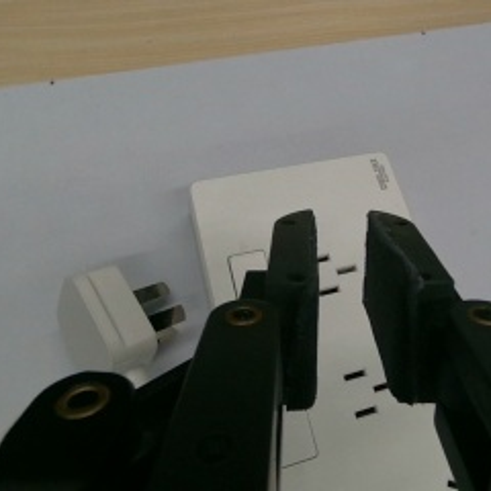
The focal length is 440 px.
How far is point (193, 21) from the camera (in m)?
0.255
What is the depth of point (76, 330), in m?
0.146
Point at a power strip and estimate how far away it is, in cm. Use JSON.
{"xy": [361, 442], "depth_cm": 14.5}
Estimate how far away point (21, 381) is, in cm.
15.8
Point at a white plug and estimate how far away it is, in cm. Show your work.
Location: (113, 322)
Opposite edges: (107, 267), (135, 367)
Apparent size = √((135 − 107)² + (367 − 267)²) = 104 px
Physical size ≈ 3.4 cm
Depth = focal length × physical size / apparent size = 440 × 3.4 / 104 = 14.4 cm
